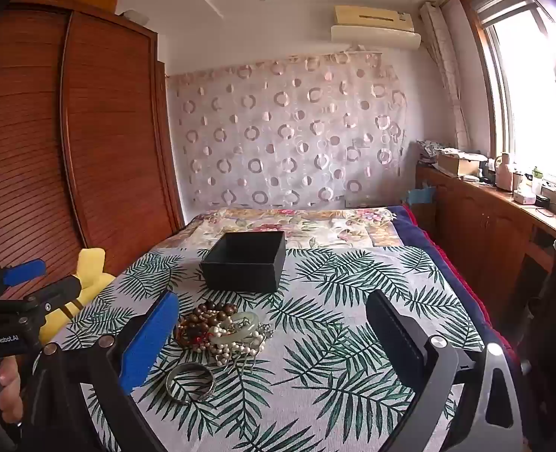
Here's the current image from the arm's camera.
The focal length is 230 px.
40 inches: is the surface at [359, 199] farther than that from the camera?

yes

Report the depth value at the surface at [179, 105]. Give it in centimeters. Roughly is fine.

~204 centimeters

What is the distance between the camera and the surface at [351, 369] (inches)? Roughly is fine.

~9 inches

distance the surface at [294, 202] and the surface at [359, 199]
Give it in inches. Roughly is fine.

~26 inches

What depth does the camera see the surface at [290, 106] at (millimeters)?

~1951 millimeters

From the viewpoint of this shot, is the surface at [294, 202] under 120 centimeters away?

no

